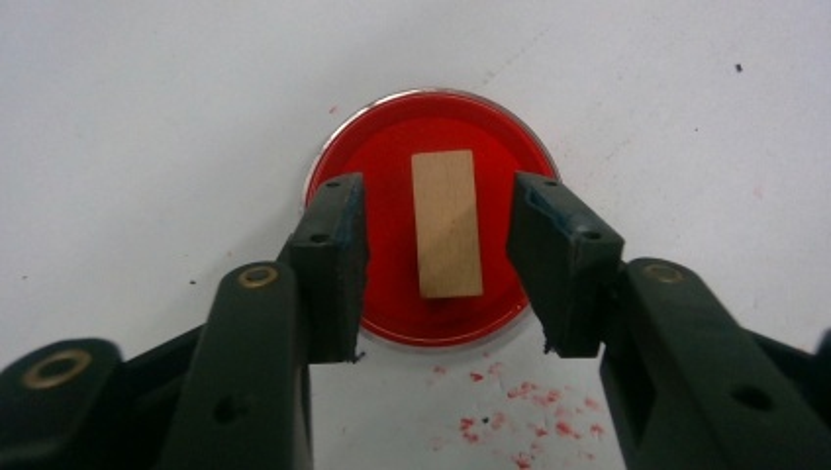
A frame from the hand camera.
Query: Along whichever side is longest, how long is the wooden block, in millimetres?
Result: roughly 35 mm
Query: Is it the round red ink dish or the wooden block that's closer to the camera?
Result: the wooden block
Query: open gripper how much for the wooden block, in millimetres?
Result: roughly 15 mm
